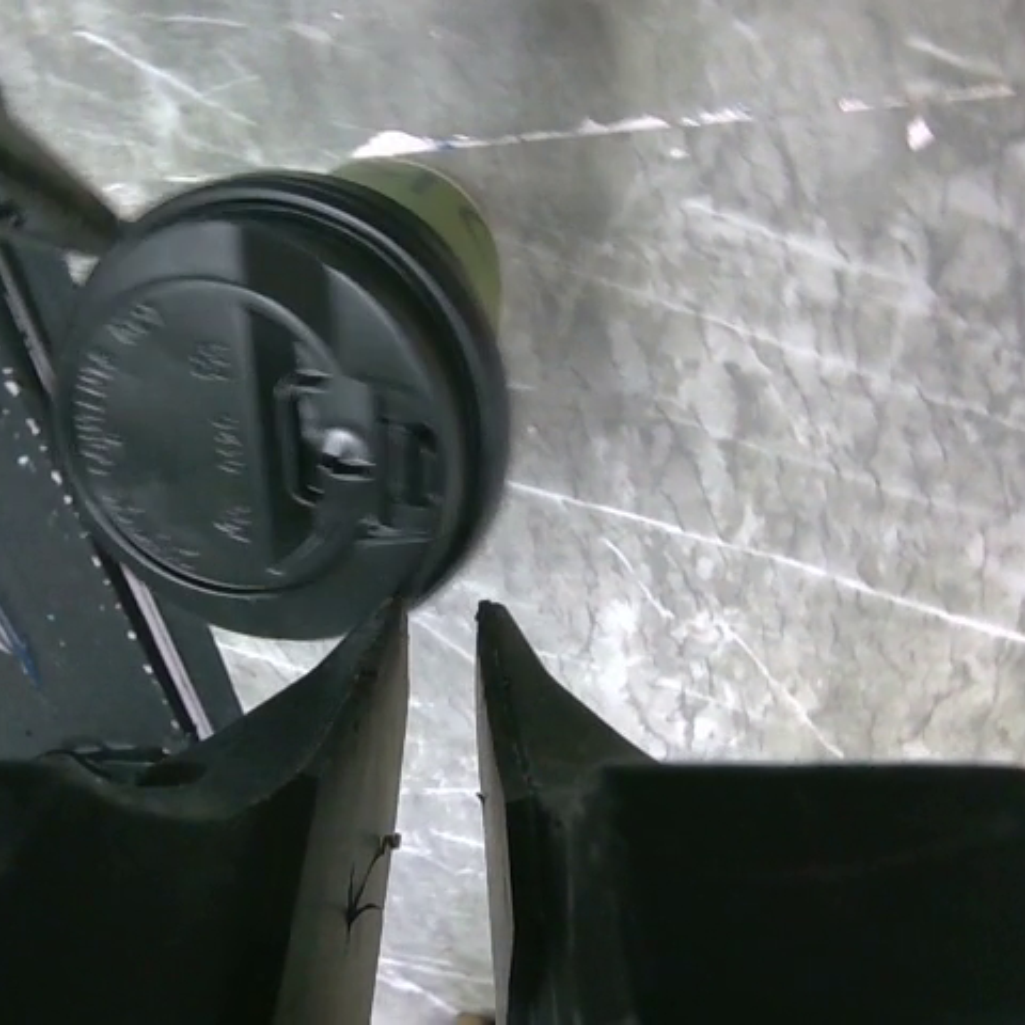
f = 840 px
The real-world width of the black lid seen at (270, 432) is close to 3.1 in.
